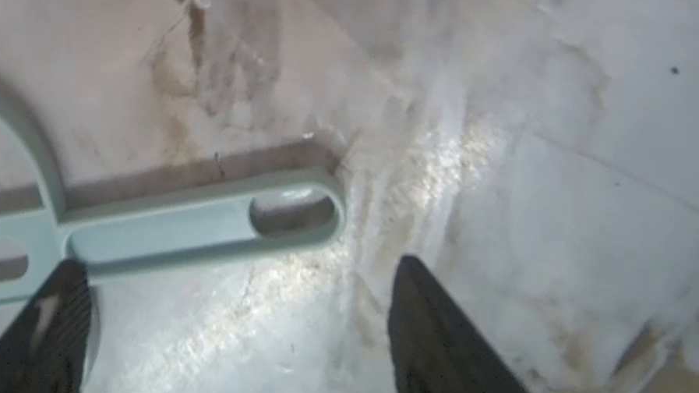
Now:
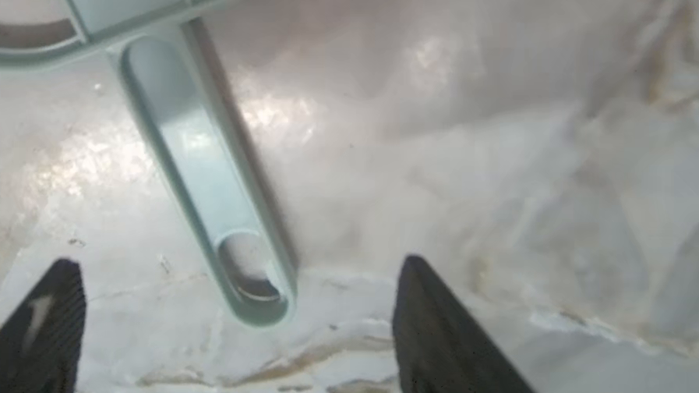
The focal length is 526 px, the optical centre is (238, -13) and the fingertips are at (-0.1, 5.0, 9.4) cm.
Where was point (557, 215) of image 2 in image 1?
out of view
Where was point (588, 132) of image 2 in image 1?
[342, 379]
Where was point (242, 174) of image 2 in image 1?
out of view
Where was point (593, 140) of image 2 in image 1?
[348, 384]
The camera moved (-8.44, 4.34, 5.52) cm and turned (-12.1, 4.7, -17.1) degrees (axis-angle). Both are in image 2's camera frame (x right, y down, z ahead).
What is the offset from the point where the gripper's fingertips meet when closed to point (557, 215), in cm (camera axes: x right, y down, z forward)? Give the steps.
Match in image 1: out of view, so can't triangulate
Depth by eye: about 11.8 cm
Right of the camera: about 7.2 cm
Down from the camera: about 4.8 cm
Offset = (right, down, depth) - fingertips = (7.2, 4.8, 11.8) - (-0.1, 5.0, 9.4) = (7.3, -0.2, 2.4) cm
Between the fingers? no
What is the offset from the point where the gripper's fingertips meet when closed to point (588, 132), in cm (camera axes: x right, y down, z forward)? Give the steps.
Match in image 1: (342, 379)
Lens distortion: small
With the camera's turn undone = (342, 379) rotated by (12.1, -4.7, 17.1) degrees = (199, 233)
Disparity in x = 199 - 588 = -389 px
Pixels from centre = 199 - 238 = -39 px
Depth = (focal length * move right - pixels from centre * move ahead) / disparity = (526 * (-8.44) - (-39) * 5.52) / (-389) = (-4439.44 - (-215.28)) / (-389) = -4224.16 / (-389) = 10.9 cm
Right of the camera: about 7.3 cm
Down from the camera: about 2.8 cm
Offset = (right, down, depth) - fingertips = (7.3, 2.8, 10.9) - (-0.1, 5.0, 9.4) = (7.4, -2.2, 1.5) cm
Between the fingers? no
